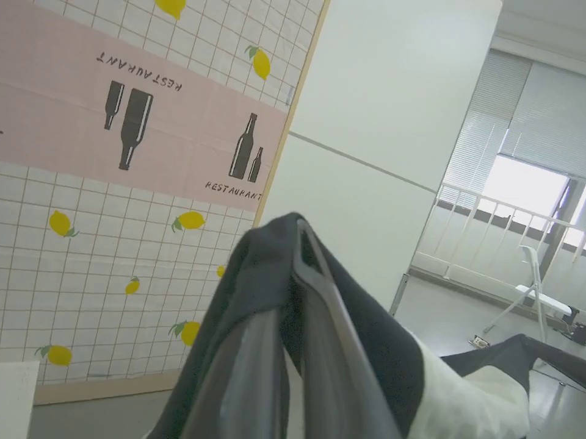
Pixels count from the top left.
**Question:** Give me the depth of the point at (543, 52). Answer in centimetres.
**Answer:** I'd estimate 318.8cm.

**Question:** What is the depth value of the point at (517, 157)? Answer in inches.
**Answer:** Its depth is about 135.7in.

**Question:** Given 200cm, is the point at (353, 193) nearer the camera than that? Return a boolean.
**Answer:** True

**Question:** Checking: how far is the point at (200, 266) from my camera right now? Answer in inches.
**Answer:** I'd estimate 33.0in.

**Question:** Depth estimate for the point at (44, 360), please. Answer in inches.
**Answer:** About 27.1in.

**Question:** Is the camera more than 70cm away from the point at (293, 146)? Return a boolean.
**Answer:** True

